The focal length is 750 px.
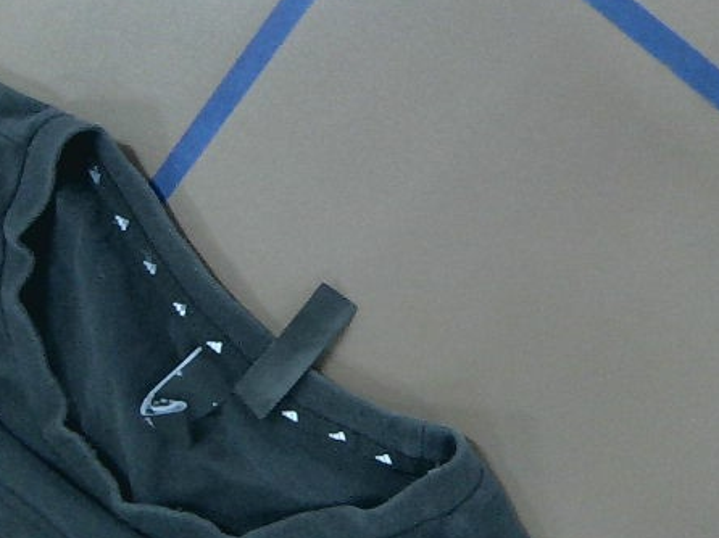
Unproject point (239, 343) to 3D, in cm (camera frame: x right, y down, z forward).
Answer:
(-4.5, 2.8, 28.0)

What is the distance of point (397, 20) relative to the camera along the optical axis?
0.256 metres

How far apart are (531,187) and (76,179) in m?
0.170

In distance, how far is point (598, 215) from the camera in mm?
252

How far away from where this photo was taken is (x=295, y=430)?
0.283 meters

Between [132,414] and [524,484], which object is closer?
[524,484]

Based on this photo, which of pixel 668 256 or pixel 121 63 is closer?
pixel 668 256

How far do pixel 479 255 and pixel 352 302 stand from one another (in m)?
0.049

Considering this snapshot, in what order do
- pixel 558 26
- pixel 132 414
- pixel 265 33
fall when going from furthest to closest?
pixel 132 414 > pixel 265 33 > pixel 558 26

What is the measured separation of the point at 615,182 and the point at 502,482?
0.113 meters

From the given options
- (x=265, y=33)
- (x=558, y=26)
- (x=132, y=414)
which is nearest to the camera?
(x=558, y=26)

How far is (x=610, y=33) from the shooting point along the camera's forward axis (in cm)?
24.3

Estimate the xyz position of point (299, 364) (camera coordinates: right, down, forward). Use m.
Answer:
(-0.022, 0.035, 0.276)

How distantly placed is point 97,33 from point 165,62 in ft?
0.098

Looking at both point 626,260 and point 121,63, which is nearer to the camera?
point 626,260

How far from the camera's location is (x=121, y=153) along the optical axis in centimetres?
27.5

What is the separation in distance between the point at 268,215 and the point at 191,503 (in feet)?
0.389

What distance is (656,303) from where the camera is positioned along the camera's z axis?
253 mm

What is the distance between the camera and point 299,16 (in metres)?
0.262

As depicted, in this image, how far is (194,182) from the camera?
0.279 meters

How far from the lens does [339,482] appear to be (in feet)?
0.925

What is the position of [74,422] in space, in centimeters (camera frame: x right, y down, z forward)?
(-11.5, 6.2, 30.2)

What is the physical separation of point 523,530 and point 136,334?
0.160 m
